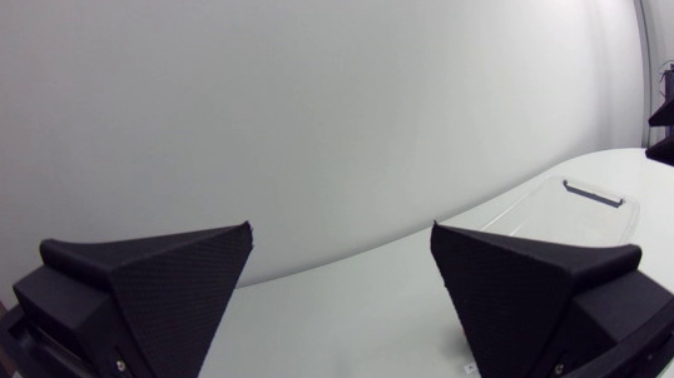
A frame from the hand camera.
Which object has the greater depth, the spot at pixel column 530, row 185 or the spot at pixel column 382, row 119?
spot at pixel column 530, row 185
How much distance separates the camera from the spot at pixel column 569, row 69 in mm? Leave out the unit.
599
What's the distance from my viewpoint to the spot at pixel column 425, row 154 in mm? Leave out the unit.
611
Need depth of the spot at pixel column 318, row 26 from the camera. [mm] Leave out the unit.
474
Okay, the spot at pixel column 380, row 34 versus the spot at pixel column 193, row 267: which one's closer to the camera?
spot at pixel column 193, row 267
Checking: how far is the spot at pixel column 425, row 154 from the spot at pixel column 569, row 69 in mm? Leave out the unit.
590
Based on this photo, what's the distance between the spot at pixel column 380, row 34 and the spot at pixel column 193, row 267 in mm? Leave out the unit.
554
